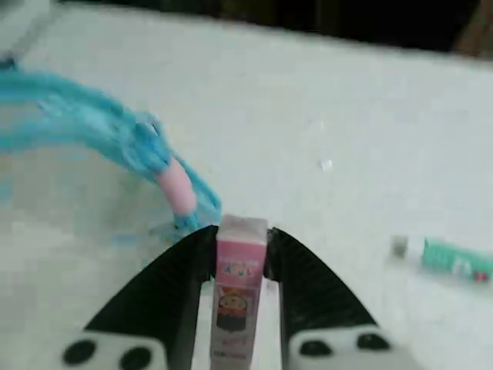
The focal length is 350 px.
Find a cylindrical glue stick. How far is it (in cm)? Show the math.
Location: (439, 256)
Opposite edges: (439, 271), (446, 242)
Apparent size = √((446 - 439)² + (271 - 242)²) = 30 px
Actual size ≈ 2.5 cm
Depth = focal length × actual size / apparent size = 350 × 2.5 / 30 = 29.2 cm
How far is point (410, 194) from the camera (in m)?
0.313
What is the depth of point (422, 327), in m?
0.256
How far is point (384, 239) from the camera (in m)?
0.294
